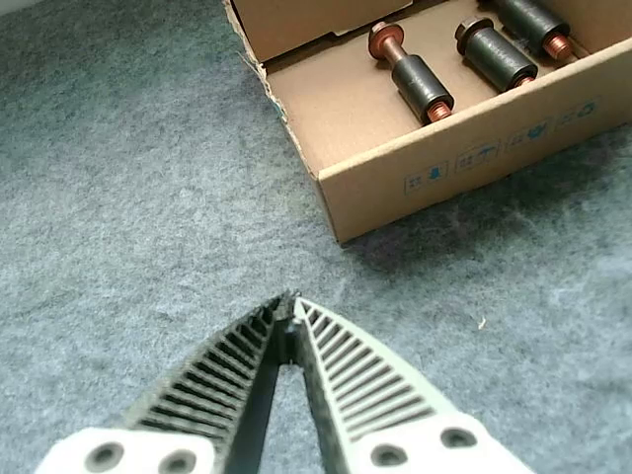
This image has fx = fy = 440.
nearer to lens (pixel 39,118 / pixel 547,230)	pixel 547,230
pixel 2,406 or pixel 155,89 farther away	pixel 155,89
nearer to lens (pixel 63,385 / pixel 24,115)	pixel 63,385
